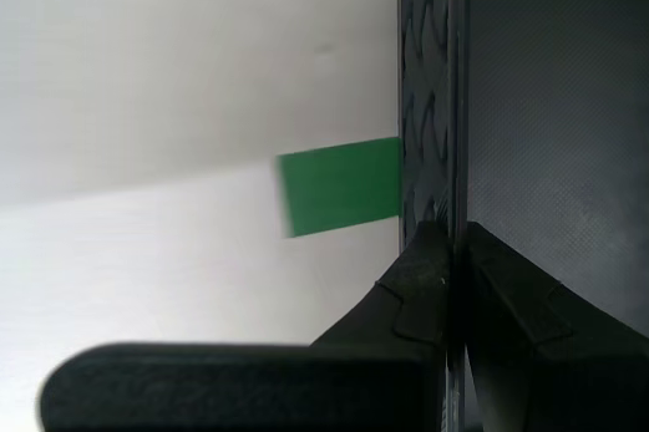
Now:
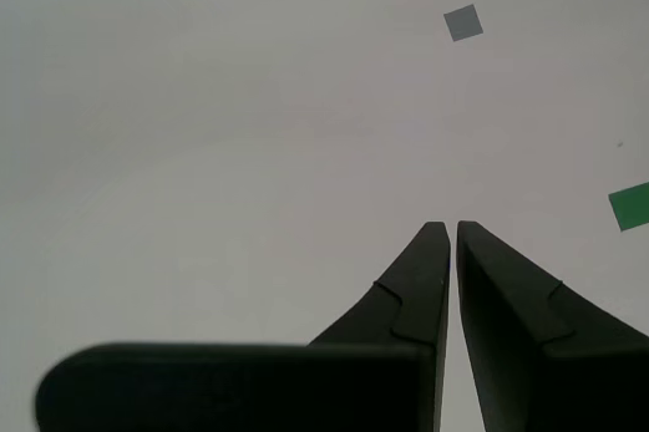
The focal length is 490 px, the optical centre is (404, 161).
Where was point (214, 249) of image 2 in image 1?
out of view
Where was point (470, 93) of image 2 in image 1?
out of view
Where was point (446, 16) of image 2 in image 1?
out of view
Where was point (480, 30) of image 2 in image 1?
out of view
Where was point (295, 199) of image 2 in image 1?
out of view
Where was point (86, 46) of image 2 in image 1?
out of view
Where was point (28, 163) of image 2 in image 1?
out of view
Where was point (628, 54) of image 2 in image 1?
out of view
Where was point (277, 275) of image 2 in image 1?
out of view
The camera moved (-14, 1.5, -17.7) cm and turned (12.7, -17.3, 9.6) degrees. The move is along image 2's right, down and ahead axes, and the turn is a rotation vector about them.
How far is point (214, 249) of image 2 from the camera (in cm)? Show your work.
Same point in image 1: out of view, so can't triangulate
Estimated depth ≈ 33.9 cm
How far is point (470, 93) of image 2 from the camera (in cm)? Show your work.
Same point in image 1: out of view, so can't triangulate
Estimated depth ≈ 34.1 cm
